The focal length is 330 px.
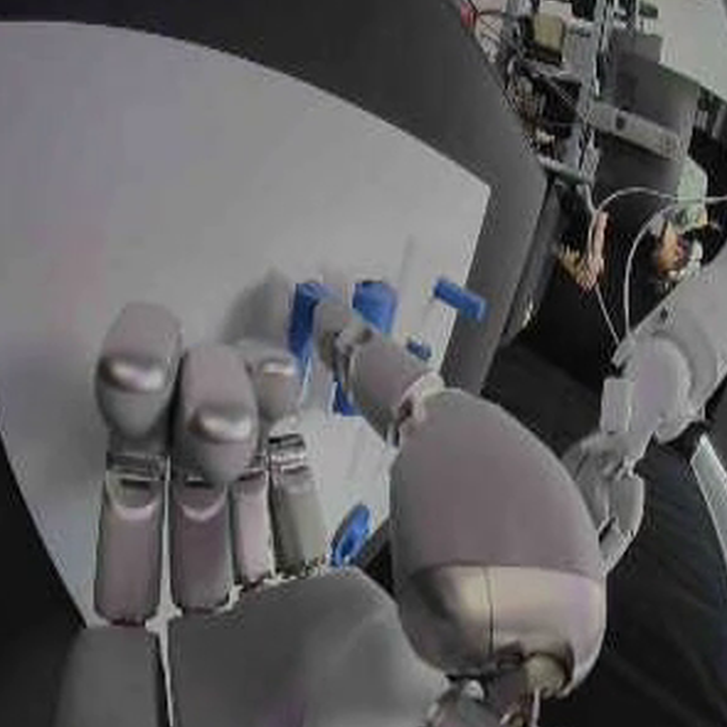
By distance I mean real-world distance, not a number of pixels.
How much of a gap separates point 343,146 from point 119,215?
0.357ft

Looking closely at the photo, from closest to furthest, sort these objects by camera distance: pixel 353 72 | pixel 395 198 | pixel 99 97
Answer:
pixel 99 97 → pixel 353 72 → pixel 395 198

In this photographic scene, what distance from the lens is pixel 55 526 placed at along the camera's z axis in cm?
8.9

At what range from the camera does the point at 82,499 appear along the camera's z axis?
98mm

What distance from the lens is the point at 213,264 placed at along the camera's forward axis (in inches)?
4.70

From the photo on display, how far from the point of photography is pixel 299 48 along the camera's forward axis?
11.4cm

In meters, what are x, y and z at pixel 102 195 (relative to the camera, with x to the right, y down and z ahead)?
(-0.079, -0.043, 0.077)

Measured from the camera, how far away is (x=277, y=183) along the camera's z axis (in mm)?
131

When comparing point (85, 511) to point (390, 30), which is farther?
point (390, 30)

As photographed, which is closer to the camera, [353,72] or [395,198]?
[353,72]

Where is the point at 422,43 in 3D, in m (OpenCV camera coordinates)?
(0.040, -0.161, 0.171)

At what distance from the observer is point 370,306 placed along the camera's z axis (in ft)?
0.560

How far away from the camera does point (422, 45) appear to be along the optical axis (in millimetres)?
172

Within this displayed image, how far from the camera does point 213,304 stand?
0.126m

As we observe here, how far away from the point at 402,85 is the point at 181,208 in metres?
0.145

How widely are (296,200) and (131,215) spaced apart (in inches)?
2.91

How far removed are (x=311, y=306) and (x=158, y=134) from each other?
8.4cm

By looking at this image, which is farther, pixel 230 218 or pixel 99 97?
pixel 230 218

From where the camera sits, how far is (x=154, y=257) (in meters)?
0.099

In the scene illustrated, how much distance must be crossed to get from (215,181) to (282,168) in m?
0.032

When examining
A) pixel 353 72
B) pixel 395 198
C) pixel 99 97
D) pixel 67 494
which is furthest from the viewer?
pixel 395 198

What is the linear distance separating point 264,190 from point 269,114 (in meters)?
0.026

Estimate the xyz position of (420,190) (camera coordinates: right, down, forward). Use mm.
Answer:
(41, -98, 223)
